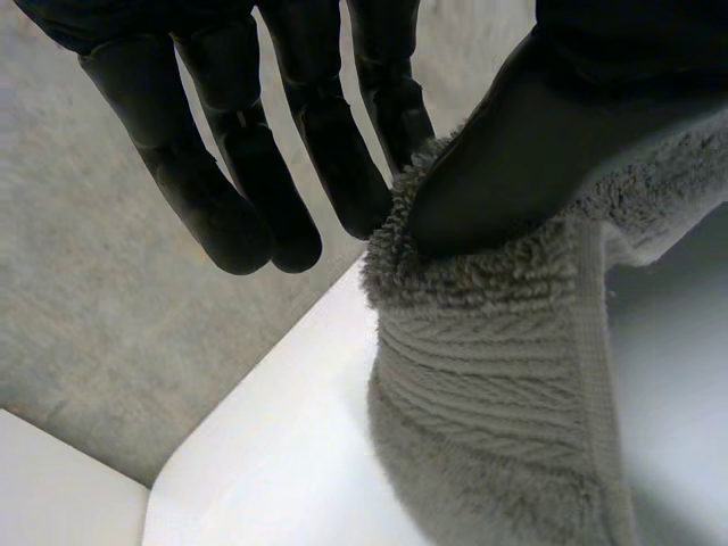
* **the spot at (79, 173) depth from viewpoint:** 45.0 cm
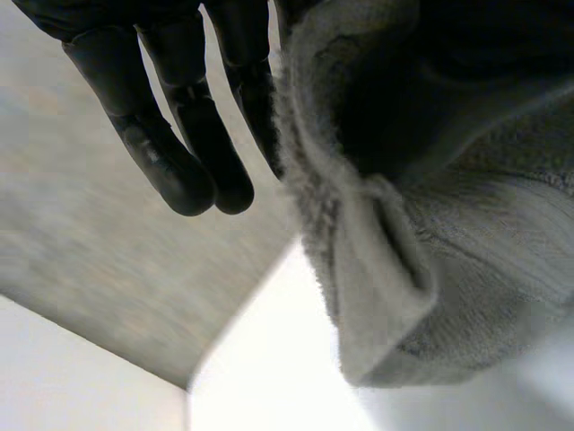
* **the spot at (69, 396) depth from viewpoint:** 44.5 cm
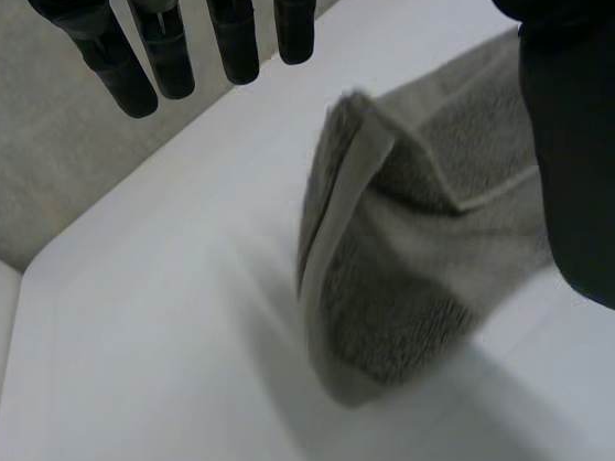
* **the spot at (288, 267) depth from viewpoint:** 30.1 cm
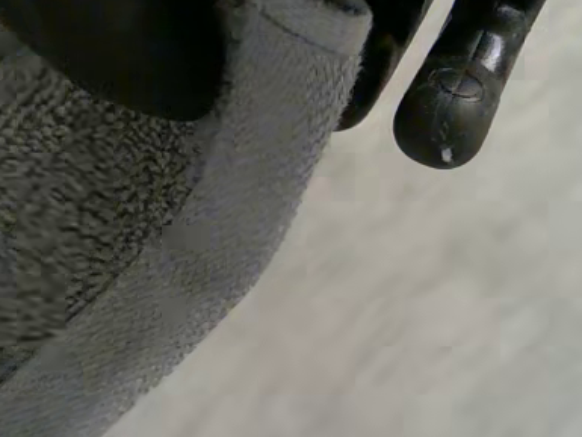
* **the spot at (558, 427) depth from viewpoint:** 42.9 cm
